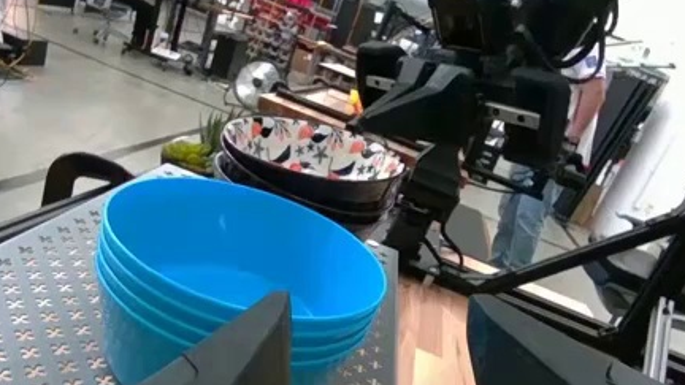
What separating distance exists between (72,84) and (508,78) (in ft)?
15.529

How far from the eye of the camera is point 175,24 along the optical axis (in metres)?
5.341

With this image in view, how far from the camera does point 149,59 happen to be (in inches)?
220.43

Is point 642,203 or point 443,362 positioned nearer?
point 443,362

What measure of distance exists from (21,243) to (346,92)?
241.5cm

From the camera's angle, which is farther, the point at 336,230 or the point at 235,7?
the point at 235,7

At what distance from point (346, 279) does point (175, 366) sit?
0.594 feet

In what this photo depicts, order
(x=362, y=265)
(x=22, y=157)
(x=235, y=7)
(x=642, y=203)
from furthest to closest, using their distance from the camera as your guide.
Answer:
(x=235, y=7), (x=642, y=203), (x=22, y=157), (x=362, y=265)

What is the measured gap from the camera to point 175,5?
17.443ft

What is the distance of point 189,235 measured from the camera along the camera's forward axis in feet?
0.832

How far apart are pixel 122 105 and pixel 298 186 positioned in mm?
4447

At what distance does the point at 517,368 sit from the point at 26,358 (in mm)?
198

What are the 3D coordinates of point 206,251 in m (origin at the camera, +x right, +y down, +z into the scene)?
(-0.069, 0.030, 0.260)

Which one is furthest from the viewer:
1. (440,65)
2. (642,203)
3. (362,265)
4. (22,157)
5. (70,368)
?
(642,203)

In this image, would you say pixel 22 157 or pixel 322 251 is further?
pixel 22 157

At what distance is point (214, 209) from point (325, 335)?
4.29 inches

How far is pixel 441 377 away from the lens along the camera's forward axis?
53.8cm

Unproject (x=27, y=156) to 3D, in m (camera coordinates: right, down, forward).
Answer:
(-1.724, -0.198, 2.815)

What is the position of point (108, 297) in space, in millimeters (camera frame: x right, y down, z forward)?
(-82, 37, 178)

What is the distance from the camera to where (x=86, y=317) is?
23.3cm

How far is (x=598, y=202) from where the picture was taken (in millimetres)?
4507

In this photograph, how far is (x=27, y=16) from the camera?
14.833 ft

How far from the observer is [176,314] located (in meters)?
0.165
